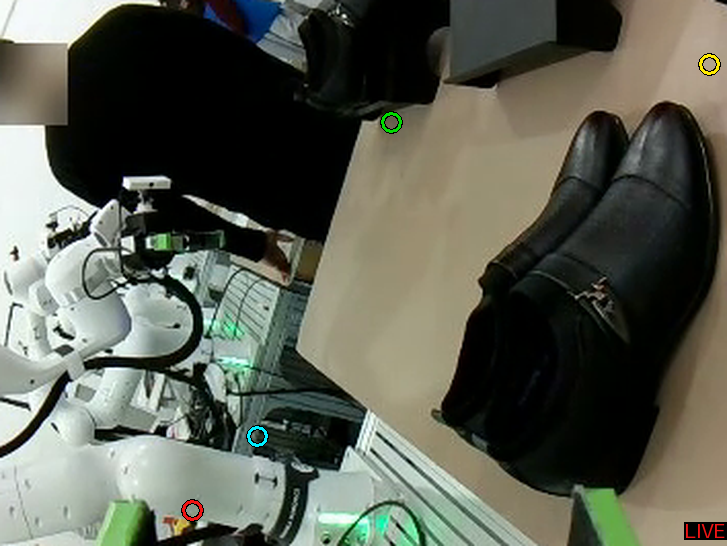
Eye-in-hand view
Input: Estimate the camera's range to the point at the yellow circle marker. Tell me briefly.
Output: It's about 48.9cm away.
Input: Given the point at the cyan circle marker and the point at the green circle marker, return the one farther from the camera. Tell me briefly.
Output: The point at the cyan circle marker is farther.
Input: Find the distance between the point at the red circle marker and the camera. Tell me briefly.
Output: 100.6cm or so.
